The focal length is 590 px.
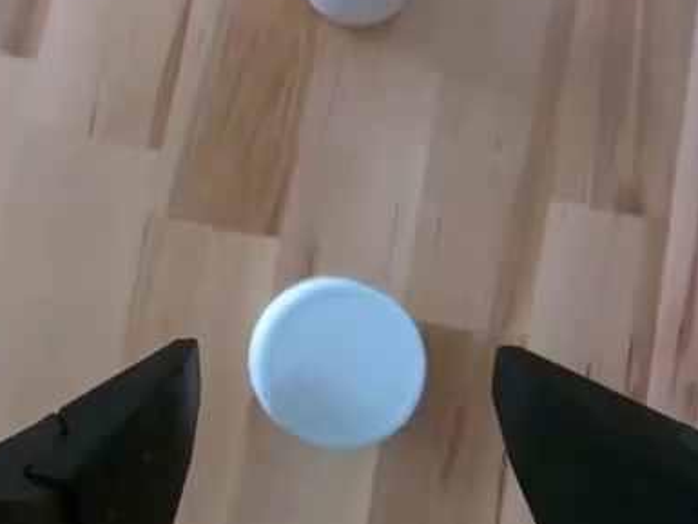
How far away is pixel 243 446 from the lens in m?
0.19

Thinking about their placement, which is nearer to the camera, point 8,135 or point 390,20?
point 8,135

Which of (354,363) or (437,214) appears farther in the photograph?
(437,214)

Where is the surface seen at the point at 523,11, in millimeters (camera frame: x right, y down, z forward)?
(61, -88, 212)

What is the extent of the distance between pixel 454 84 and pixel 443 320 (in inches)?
3.19

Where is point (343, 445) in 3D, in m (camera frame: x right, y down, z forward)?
(-0.001, 0.038, 0.121)

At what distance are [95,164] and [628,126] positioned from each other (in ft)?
0.60

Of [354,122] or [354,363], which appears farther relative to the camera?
[354,122]

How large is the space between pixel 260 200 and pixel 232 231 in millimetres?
14

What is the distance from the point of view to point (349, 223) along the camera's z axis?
19.7 cm

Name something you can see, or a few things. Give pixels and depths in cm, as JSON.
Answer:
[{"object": "white bottle", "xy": [338, 359], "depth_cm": 12.2}]

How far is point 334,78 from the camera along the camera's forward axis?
0.658ft

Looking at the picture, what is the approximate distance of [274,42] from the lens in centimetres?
19.9

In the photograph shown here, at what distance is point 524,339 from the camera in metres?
0.20

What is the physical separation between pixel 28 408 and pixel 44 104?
0.10 m

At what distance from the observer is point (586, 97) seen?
212 mm

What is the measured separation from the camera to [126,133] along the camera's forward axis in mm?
189

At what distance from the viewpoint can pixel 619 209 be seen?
21.0 cm
